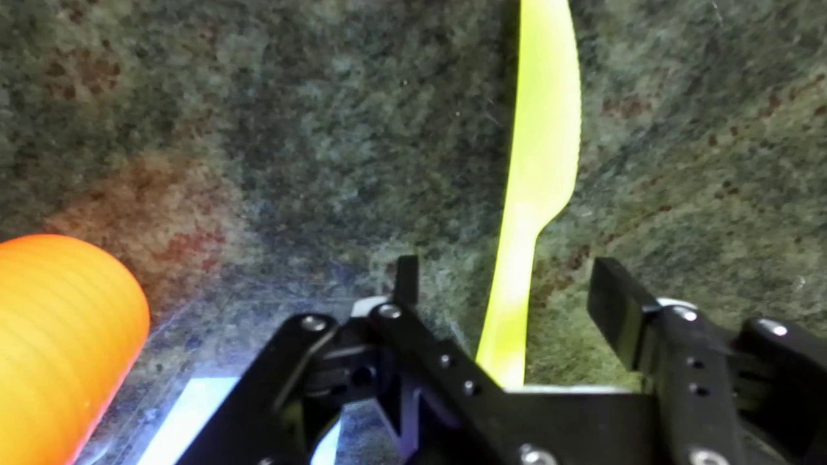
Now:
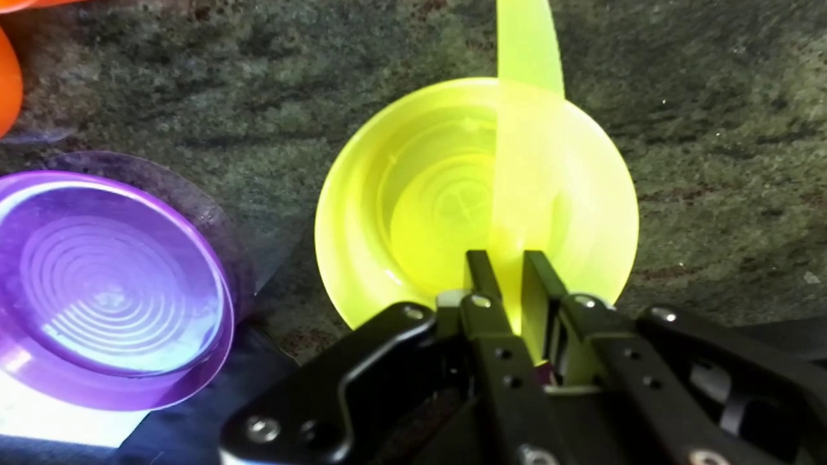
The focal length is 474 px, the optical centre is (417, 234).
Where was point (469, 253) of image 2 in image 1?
moved
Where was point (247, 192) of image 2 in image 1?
out of view
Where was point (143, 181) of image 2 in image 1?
out of view
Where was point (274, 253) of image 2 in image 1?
out of view
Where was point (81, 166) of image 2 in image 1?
out of view
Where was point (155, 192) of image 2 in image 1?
out of view
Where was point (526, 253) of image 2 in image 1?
moved
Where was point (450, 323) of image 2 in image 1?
on the gripper
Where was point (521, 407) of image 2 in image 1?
on the gripper
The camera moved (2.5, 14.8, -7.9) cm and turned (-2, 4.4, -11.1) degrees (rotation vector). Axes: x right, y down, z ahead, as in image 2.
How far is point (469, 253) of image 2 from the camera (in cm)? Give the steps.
In image 1: it moved, so can't triangulate
Depth ≈ 16.4 cm
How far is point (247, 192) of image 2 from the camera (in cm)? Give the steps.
In image 1: out of view, so can't triangulate
Depth ≈ 30.4 cm
